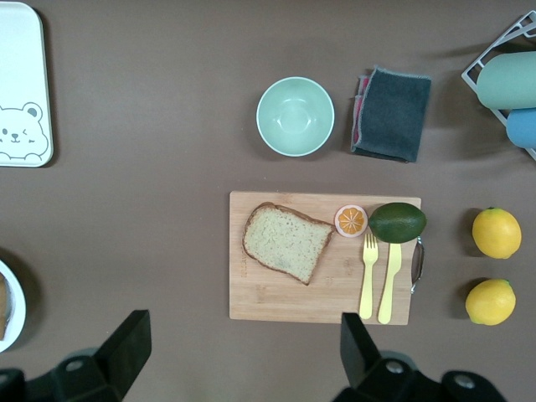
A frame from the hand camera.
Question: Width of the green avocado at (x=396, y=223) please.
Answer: About 8.6cm.

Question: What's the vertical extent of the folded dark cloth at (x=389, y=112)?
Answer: It's 4.1cm tall.

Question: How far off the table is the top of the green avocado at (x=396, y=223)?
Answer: It reaches 7.5cm.

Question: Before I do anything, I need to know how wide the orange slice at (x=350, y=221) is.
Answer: The orange slice at (x=350, y=221): about 5.3cm.

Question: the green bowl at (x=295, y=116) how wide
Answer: Close to 12.0cm.

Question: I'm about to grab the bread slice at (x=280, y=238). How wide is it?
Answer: Close to 13.7cm.

